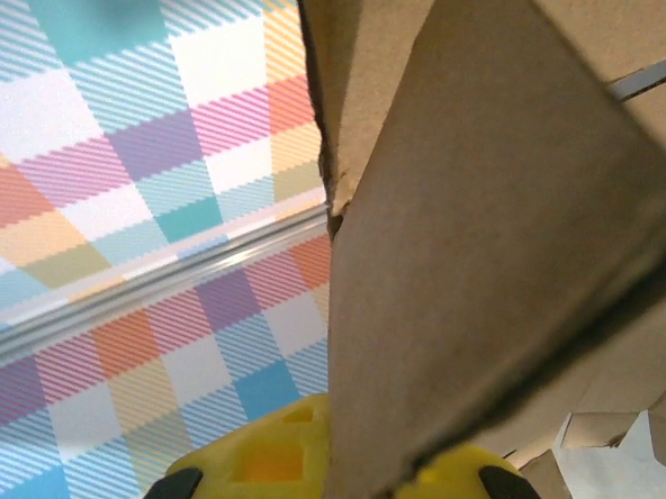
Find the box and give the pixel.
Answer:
(484, 263)

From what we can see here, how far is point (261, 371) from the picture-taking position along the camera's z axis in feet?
2.320

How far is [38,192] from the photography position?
46.4cm

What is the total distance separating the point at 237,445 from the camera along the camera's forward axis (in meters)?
0.070

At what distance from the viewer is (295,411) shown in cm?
8.2

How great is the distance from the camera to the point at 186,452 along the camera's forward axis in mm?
651

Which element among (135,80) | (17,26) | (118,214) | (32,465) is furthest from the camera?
(32,465)

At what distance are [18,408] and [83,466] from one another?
13.6 cm

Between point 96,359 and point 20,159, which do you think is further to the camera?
point 96,359

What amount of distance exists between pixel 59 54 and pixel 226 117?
0.179 m

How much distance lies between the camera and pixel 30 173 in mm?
438

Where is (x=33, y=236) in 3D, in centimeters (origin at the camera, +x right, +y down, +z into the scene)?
(-35.5, -1.5, 51.8)

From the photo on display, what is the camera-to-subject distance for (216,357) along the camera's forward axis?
70.9 centimetres

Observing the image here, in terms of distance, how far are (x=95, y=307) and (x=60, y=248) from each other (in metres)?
0.170

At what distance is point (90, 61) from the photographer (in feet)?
1.202

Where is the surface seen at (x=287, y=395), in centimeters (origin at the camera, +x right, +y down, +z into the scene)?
(-7.2, 23.0, 69.6)

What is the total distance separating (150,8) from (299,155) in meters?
0.305

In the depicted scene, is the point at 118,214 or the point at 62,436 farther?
the point at 62,436
